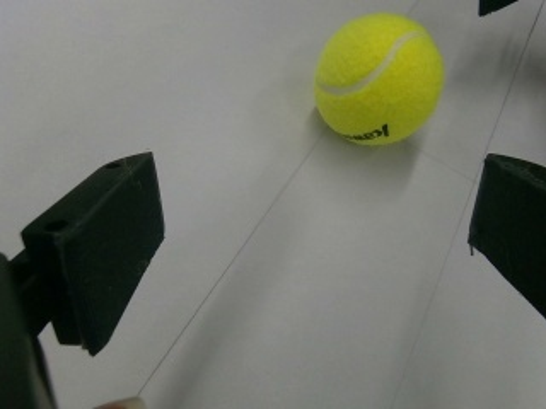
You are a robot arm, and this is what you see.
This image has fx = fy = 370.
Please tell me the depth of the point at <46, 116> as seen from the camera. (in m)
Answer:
0.193 m
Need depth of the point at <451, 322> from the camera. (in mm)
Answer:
174 mm
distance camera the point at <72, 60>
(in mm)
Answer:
213 mm
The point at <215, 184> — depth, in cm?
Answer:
19.0 cm
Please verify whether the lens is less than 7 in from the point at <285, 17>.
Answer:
no
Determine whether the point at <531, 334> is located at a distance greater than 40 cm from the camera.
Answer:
no
